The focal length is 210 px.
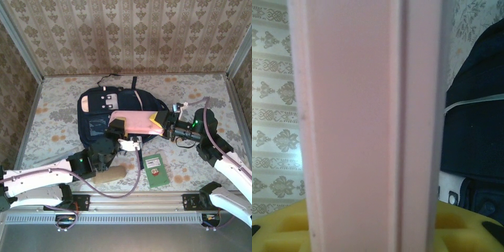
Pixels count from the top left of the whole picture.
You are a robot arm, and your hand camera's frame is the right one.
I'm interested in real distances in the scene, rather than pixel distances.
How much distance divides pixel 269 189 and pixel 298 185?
8.2cm

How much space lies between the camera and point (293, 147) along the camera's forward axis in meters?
0.60

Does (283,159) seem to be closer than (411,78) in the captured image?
No

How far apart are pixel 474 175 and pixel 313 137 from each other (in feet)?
1.00

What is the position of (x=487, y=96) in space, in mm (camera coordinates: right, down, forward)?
(154, -41, 295)

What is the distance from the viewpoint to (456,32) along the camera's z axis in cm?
55.6

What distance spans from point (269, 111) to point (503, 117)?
22.51 inches

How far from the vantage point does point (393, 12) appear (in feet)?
0.15

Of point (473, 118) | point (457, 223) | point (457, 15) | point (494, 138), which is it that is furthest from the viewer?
point (457, 15)

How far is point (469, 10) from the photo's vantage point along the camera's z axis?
0.51 metres

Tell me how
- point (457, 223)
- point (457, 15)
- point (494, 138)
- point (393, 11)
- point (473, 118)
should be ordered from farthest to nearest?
point (457, 15), point (473, 118), point (494, 138), point (457, 223), point (393, 11)

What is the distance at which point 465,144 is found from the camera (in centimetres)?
32.5

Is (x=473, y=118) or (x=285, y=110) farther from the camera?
(x=285, y=110)

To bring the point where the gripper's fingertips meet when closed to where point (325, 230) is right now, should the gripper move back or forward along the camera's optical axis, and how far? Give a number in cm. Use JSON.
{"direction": "back", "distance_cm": 4.3}

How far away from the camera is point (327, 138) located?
4.8 cm

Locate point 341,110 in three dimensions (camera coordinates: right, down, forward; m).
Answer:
(-0.008, -0.004, 0.047)

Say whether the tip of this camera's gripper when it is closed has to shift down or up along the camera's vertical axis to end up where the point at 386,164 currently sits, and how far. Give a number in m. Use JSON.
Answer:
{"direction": "up", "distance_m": 0.025}

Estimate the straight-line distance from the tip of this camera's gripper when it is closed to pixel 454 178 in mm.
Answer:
288

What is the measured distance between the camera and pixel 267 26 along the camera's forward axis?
1.842ft

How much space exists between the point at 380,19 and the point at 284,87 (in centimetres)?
61.2

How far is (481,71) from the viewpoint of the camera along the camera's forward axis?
332 mm

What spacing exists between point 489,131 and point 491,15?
0.29 metres

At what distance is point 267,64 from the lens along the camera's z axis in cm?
56.9

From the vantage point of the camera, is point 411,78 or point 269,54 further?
point 269,54

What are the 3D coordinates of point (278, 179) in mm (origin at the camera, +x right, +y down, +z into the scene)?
(-302, 163, 602)

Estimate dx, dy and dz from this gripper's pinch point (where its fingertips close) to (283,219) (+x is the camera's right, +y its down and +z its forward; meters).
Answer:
(-0.028, -0.003, -0.028)

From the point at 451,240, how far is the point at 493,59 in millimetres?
339
